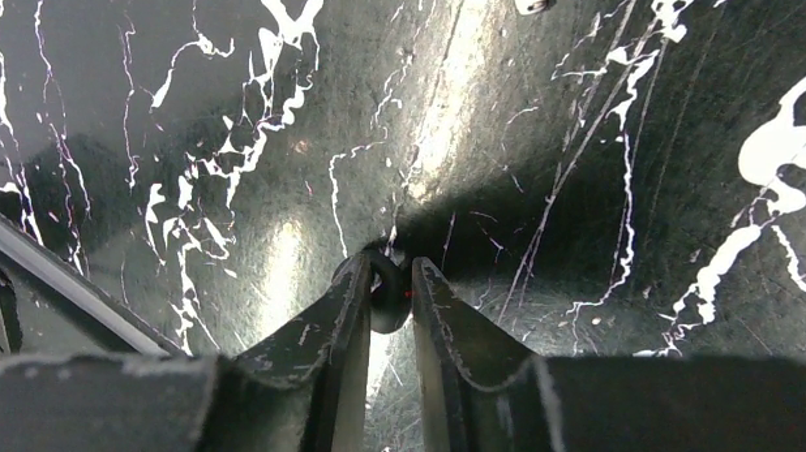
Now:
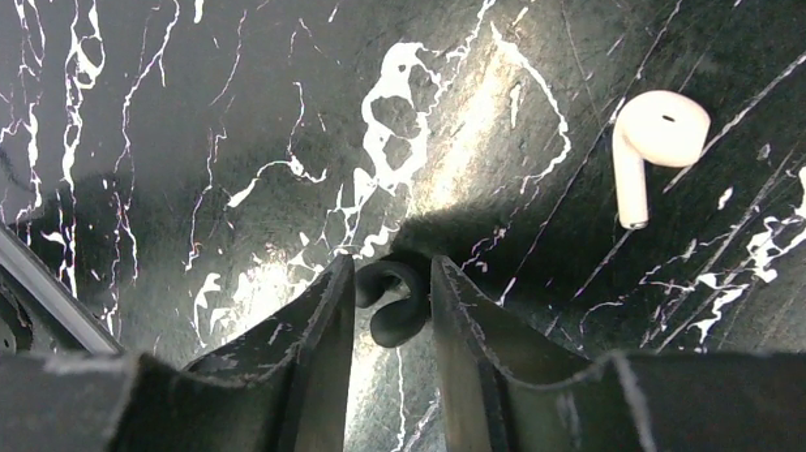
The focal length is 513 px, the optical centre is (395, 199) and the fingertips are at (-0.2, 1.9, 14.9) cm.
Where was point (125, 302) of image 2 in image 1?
[86, 237]
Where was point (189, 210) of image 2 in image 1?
[119, 122]
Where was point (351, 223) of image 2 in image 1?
[267, 92]
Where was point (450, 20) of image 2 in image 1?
out of view
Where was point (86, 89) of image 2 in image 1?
out of view
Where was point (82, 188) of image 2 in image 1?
[20, 128]
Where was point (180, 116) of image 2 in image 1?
[89, 21]
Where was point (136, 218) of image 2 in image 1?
[74, 145]
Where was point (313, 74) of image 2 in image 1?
out of view
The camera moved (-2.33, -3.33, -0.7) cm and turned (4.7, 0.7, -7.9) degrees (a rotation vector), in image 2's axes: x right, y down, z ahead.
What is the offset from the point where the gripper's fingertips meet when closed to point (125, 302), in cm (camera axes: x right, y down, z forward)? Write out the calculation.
Same point in image 1: (86, 237)
Lens distortion: small
Without the rotation = (86, 237) rotated by (-4.7, -0.7, 7.9) degrees = (70, 236)
Disparity in y = 236 - 302 = -66 px
Pixels from centre = 236 - 199 = 37 px
Depth = (focal length * move down - pixels from centre * move ahead) / disparity = (513 * (-3.33) - 37 * (-0.7)) / (-66) = (-1708.29 - (-25.9)) / (-66) = -1682.39 / (-66) = 25.5 cm
Right of the camera = (x - centre x) * depth / focal length = (125 - 395) * 25.5 / 513 = -13.4 cm
Down from the camera = (y - centre y) * depth / focal length = (302 - 199) * 25.5 / 513 = 5.1 cm
From the fingertips = (right, down, depth) - fingertips = (-13.4, 5.1, 25.5) - (-0.2, 1.9, 14.9) = (-13.2, 3.2, 10.6) cm
Would the fingertips close on that exact spot? no
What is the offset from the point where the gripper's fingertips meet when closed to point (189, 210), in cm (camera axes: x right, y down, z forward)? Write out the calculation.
Same point in image 1: (119, 122)
Lens distortion: small
Without the rotation = (119, 122) rotated by (-4.7, -0.7, 7.9) degrees = (125, 127)
Disparity in y = 127 - 210 = -83 px
Pixels from centre = 127 - 199 = -72 px
Depth = (focal length * move down - pixels from centre * move ahead) / disparity = (513 * (-3.33) - (-72) * (-0.7)) / (-83) = (-1708.29 - 50.4) / (-83) = -1758.69 / (-83) = 21.2 cm
Right of the camera = (x - centre x) * depth / focal length = (189 - 395) * 21.2 / 513 = -8.5 cm
Down from the camera = (y - centre y) * depth / focal length = (210 - 199) * 21.2 / 513 = 0.5 cm
From the fingertips = (right, down, depth) - fingertips = (-8.5, 0.5, 21.2) - (-0.2, 1.9, 14.9) = (-8.3, -1.4, 6.3) cm
Would the fingertips close on that exact spot? no
